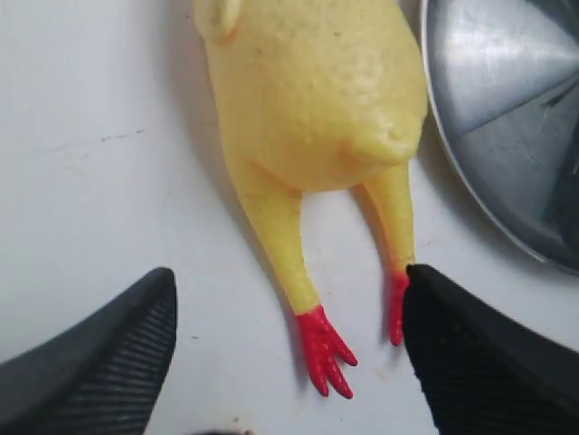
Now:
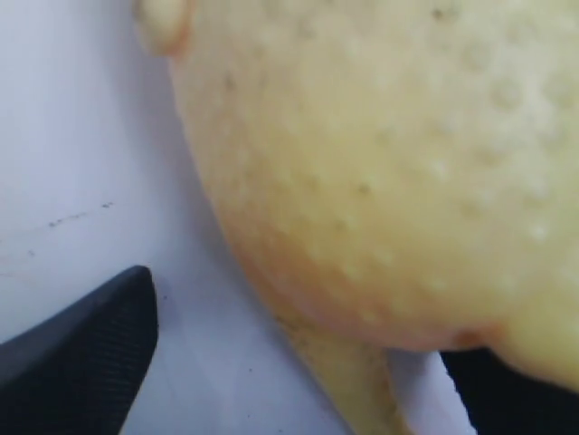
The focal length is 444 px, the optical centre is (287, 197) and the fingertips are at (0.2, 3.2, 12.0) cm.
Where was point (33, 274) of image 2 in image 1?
[85, 168]
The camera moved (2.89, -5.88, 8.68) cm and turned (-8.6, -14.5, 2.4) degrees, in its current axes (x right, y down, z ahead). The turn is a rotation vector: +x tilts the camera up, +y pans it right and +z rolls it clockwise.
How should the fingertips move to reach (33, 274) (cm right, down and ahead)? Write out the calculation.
Match in image 1: (85, 168)
Lens distortion: small
Corrected for the turn = (85, 168) rotated by (8.6, 14.5, -2.4) degrees = (204, 110)
Shift in x = 204 - 33 = 171 px
Pixels from centre = 204 - 287 = -83 px
Depth = (focal length × move right - pixels from centre × move ahead) / shift = (444 × 2.89 - (-83) × 8.68) / 171 = (1283.16 - (-720.44)) / 171 = 2003.6 / 171 = 11.7 cm
Right of the camera = (x - centre x) × depth / focal length = (33 - 287) × 11.7 / 444 = -6.7 cm
Down from the camera = (y - centre y) × depth / focal length = (274 - 197) × 11.7 / 444 = 2.0 cm
Offset = (right, down, depth) - fingertips = (-6.7, 2.0, 11.7) - (0.2, 3.2, 12.0) = (-6.9, -1.2, -0.3) cm
Would the fingertips close on that exact spot? no
